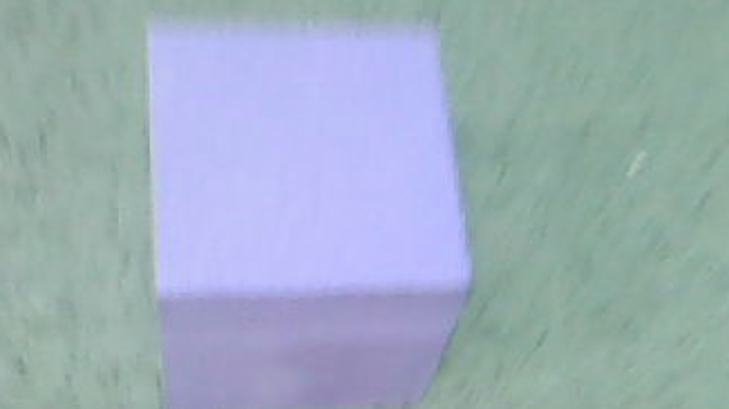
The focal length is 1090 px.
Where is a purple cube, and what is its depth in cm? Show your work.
Position in the image: (311, 244)
Edges: (154, 220), (460, 207)
Span in the image = √((460 − 154)² + (220 − 207)²) = 306 px
Actual span ≈ 6.0 cm
Distance from the camera = focal length × actual span / span in the image = 1090 × 6.0 / 306 = 21.4 cm
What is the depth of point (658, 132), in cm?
31.1
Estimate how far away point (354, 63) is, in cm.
23.1
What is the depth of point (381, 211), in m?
0.216
